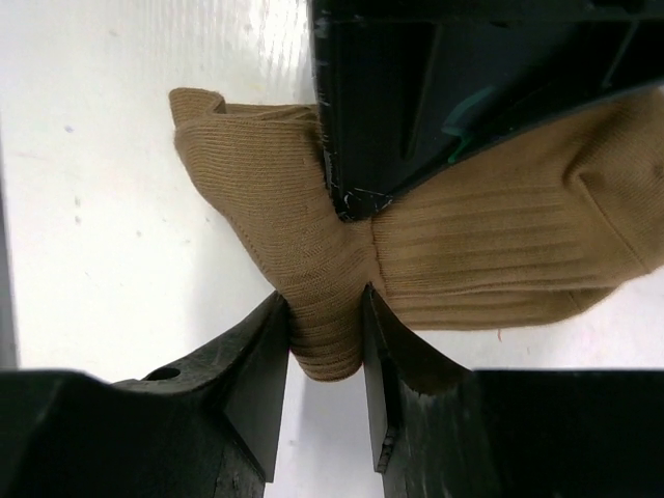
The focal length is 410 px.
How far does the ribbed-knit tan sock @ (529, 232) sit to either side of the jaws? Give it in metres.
right by 0.073

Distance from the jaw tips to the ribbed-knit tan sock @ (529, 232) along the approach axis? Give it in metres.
0.016

